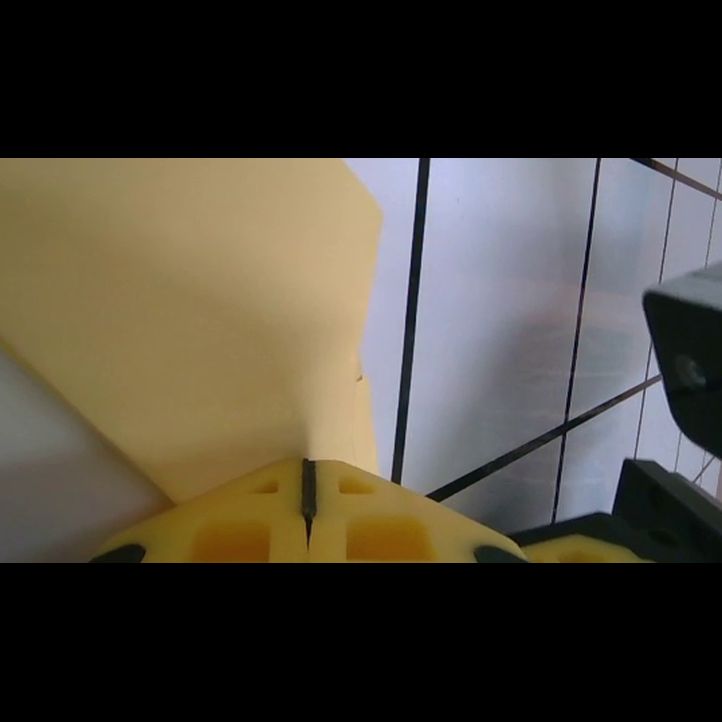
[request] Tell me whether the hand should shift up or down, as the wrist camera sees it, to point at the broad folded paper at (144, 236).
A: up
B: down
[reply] A
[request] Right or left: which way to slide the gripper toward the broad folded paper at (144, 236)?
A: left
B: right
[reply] A
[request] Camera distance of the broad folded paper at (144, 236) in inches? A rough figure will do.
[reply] 3 inches
